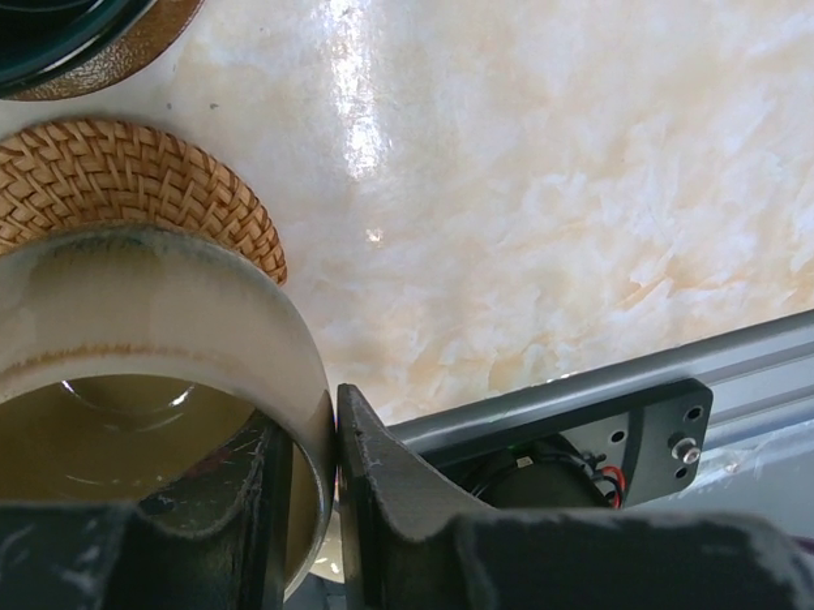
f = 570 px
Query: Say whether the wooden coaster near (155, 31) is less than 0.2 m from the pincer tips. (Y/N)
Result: Y
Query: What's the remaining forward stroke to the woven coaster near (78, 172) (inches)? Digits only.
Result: 2.2
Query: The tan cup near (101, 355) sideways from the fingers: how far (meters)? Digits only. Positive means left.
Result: 0.033
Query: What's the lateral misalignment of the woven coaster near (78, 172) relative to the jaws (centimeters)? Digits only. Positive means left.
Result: 6.8
